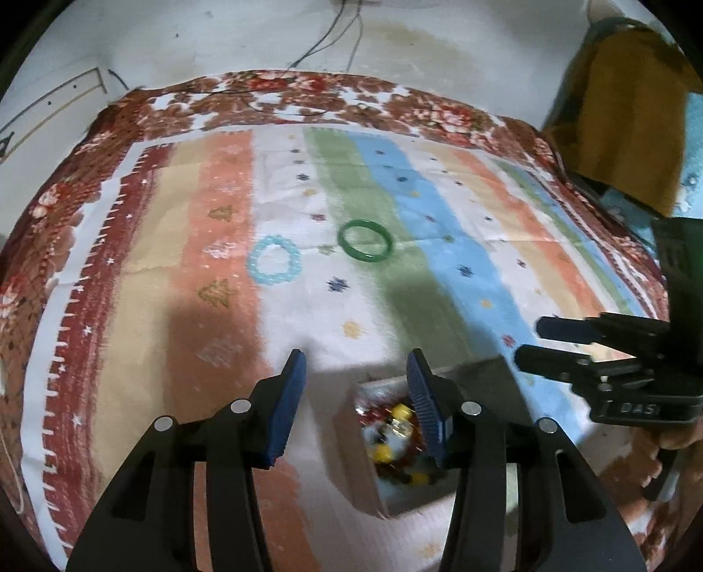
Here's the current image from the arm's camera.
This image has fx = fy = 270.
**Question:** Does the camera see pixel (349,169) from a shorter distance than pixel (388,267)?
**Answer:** no

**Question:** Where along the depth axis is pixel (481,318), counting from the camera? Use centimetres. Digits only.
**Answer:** 31.7

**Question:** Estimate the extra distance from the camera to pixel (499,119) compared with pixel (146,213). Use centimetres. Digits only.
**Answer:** 59.0

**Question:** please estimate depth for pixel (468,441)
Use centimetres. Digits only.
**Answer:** 6.4

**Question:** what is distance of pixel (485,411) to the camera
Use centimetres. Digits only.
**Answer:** 7.2

